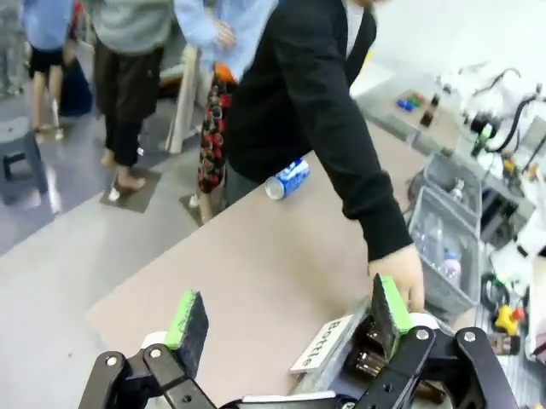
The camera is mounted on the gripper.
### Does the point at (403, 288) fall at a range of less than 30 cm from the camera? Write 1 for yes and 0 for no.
0

